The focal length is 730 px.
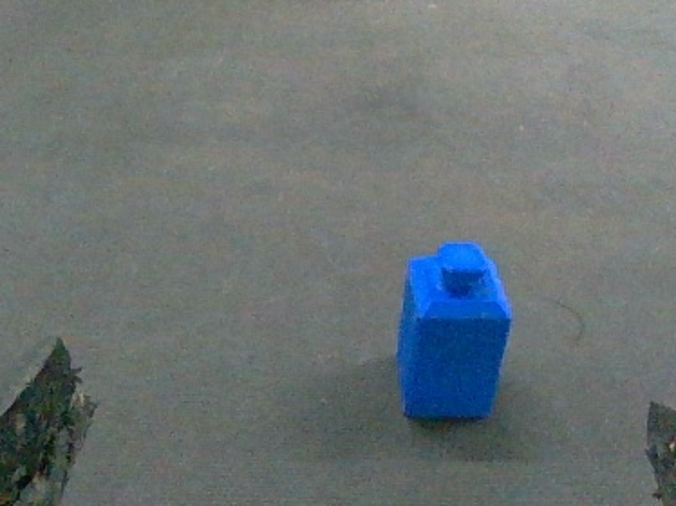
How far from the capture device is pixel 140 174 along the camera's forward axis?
59.4cm

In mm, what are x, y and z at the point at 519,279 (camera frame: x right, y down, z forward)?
(121, 17, 493)

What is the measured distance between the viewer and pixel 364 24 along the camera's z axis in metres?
0.953

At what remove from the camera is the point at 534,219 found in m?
0.558

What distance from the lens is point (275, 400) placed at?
39.9cm

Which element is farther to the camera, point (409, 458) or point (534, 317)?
point (534, 317)

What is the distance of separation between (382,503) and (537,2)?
0.917m

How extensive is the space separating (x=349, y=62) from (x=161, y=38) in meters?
0.237

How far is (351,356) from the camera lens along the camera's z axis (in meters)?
0.426

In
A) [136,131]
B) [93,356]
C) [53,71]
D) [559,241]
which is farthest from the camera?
[53,71]

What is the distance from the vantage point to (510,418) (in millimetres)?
393

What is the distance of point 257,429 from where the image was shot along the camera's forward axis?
15.05 inches

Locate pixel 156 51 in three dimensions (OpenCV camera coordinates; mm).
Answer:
(-213, -237, 840)

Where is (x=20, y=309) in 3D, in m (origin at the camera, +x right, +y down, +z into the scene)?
(-0.196, 0.035, 0.450)

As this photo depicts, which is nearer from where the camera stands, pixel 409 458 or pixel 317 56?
pixel 409 458

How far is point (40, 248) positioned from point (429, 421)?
11.54 inches

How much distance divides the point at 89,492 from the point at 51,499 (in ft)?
0.928

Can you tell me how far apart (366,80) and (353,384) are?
458 millimetres

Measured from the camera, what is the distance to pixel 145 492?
1.148ft

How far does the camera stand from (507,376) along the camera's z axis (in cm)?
41.8

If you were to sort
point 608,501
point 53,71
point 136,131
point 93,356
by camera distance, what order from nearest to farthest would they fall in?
point 608,501, point 93,356, point 136,131, point 53,71

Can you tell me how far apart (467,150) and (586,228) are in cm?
14.4
